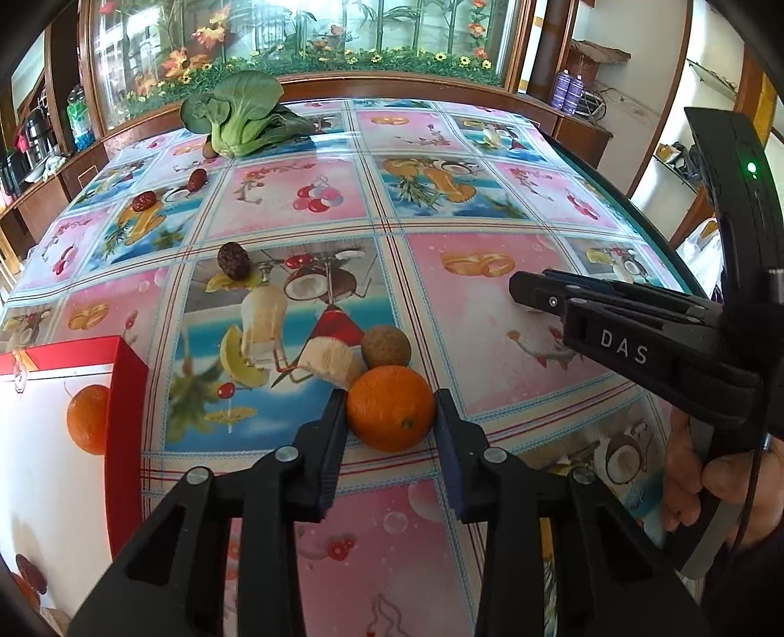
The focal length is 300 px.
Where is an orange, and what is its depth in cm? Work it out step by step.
Pixel: (390, 405)
Endpoints: (351, 428), (429, 388)
Size in the image = √((429 − 351)² + (428 − 388)²) = 88 px
True size ≈ 3.2 cm
Distance = focal length × true size ÷ size in the image = 300 × 3.2 ÷ 88 = 10.9 cm
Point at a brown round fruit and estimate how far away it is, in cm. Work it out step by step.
Pixel: (385, 346)
Endpoints: (361, 347), (410, 344)
Size in the image = √((410 − 361)² + (347 − 344)²) = 49 px
True size ≈ 2.1 cm
Distance = focal length × true size ÷ size in the image = 300 × 2.1 ÷ 49 = 12.9 cm
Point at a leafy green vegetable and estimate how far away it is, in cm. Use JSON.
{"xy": [243, 115], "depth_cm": 23.9}
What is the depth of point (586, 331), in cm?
9.1
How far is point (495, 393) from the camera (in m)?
0.137
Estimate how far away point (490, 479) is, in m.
0.070
